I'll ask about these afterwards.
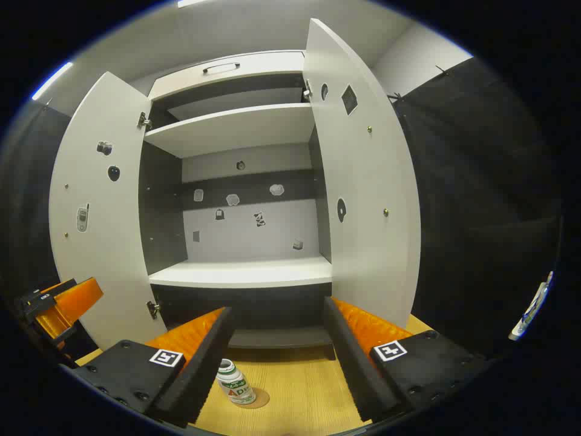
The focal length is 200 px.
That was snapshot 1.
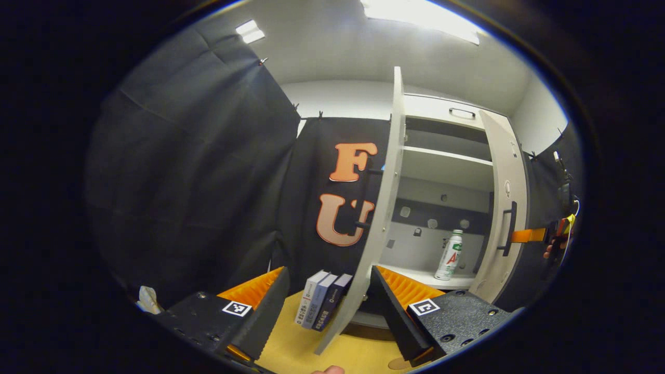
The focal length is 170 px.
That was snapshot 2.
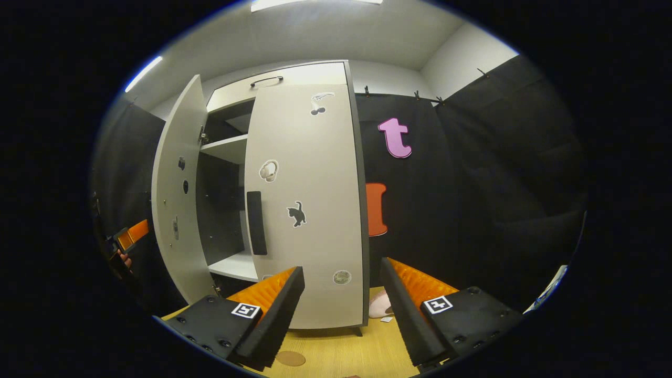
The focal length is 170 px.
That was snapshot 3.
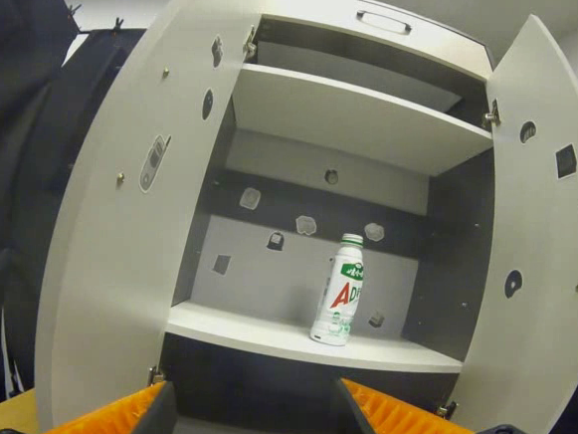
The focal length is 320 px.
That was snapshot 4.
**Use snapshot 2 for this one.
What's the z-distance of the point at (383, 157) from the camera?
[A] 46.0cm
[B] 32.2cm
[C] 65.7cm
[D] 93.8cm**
[D]

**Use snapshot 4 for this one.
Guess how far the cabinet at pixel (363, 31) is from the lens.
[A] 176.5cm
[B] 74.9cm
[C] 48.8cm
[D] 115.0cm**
[C]

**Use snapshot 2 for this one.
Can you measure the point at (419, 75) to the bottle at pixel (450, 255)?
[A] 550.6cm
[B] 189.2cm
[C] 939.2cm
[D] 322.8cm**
[B]

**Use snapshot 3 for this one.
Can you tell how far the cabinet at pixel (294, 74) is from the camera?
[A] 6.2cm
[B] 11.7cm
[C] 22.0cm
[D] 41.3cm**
[D]

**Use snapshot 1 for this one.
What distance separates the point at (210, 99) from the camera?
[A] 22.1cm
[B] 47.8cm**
[B]

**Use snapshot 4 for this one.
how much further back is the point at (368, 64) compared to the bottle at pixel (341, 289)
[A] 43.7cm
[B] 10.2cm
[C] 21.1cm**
[B]

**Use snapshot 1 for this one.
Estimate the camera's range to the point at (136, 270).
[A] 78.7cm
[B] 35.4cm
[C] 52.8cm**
[B]

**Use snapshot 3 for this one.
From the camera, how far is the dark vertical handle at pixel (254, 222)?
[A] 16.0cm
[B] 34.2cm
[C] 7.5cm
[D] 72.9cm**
[B]

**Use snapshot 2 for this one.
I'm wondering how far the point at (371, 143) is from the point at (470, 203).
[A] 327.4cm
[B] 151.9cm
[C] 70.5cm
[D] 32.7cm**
[C]

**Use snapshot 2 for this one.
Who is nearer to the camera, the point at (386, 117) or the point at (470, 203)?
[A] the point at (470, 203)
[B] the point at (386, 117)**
[A]

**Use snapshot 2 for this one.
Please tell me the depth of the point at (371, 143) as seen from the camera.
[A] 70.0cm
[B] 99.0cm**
[B]

